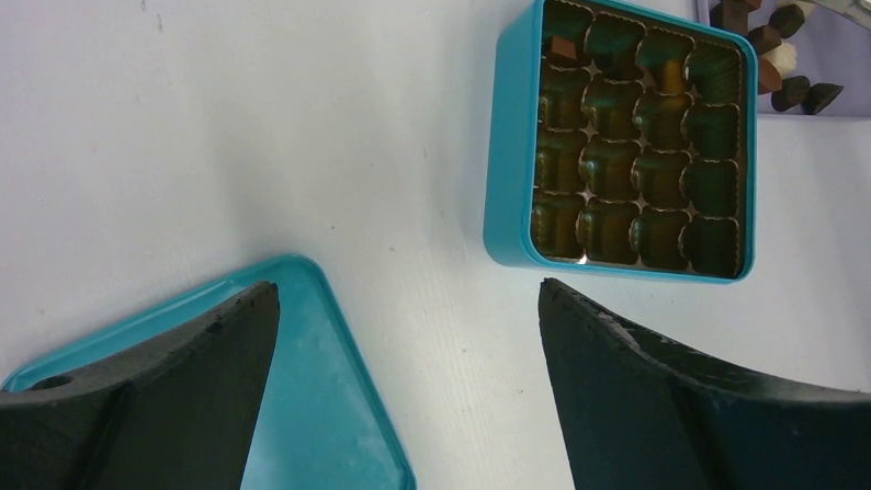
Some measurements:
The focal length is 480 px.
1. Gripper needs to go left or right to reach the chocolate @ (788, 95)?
right
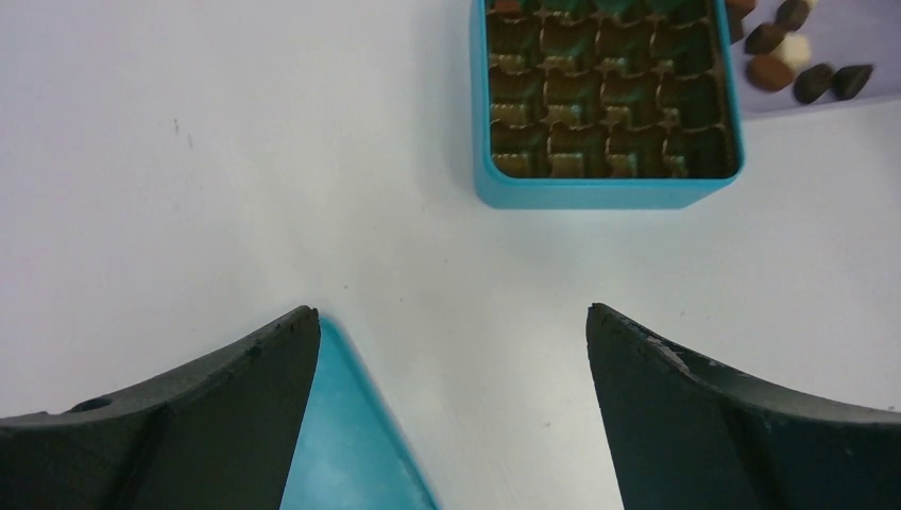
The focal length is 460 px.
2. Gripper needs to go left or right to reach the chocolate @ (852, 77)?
right
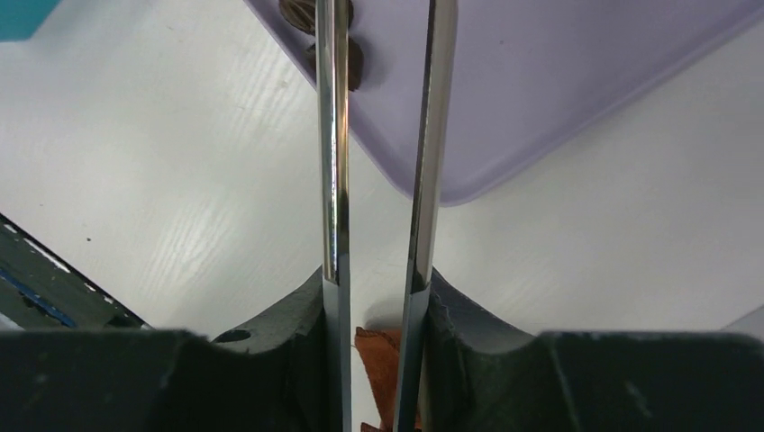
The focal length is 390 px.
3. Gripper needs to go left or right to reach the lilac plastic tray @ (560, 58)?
right
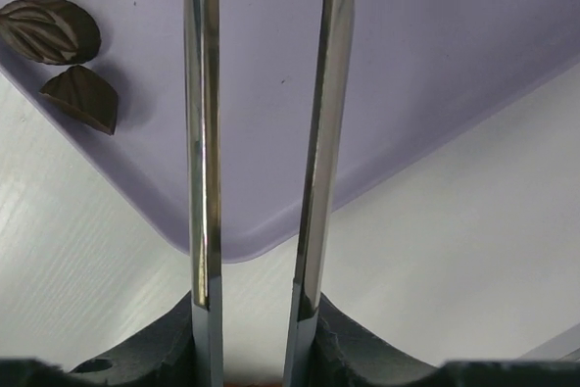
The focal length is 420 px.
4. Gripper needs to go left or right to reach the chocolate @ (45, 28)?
left
